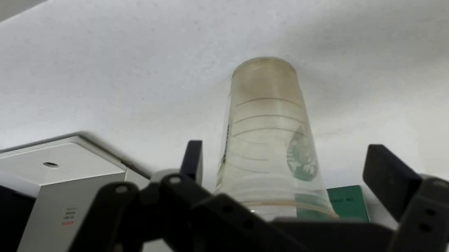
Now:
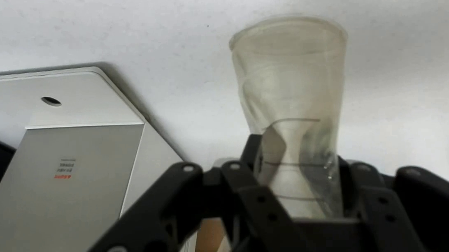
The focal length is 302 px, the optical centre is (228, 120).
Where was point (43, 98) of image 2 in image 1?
[44, 163]
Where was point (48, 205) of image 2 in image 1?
[58, 248]
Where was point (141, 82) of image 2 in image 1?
[115, 141]
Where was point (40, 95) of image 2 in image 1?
[41, 161]
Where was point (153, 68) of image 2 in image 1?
[119, 130]
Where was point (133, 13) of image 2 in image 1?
[88, 99]
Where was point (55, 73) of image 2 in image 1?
[46, 146]
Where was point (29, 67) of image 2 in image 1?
[30, 141]
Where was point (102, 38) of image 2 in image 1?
[74, 116]
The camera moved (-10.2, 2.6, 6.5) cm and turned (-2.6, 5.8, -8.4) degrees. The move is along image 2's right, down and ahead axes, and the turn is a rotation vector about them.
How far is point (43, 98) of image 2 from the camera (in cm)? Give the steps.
In image 1: (44, 163)
Lens distortion: small
Without the rotation = (44, 163) rotated by (2.6, -5.8, 8.4) degrees = (-4, 120)
Disparity in x = -4 - 43 = -47 px
Pixels from centre = -4 - 228 = -232 px
Depth = (focal length · move right - pixels from centre · move ahead) / disparity = (302 · (-10.2) - (-232) · 6.5) / (-47) = (-3080.4 - (-1508)) / (-47) = -1572.4 / (-47) = 33.5 cm
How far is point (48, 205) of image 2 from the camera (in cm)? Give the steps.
In image 1: (58, 248)
Lens distortion: small
Without the rotation = (58, 248) rotated by (2.6, -5.8, 8.4) degrees = (1, 211)
Disparity in x = 1 - 48 = -47 px
Pixels from centre = 1 - 228 = -227 px
Depth = (focal length · move right - pixels from centre · move ahead) / disparity = (302 · (-10.2) - (-227) · 6.5) / (-47) = (-3080.4 - (-1475.5)) / (-47) = -1604.9 / (-47) = 34.1 cm
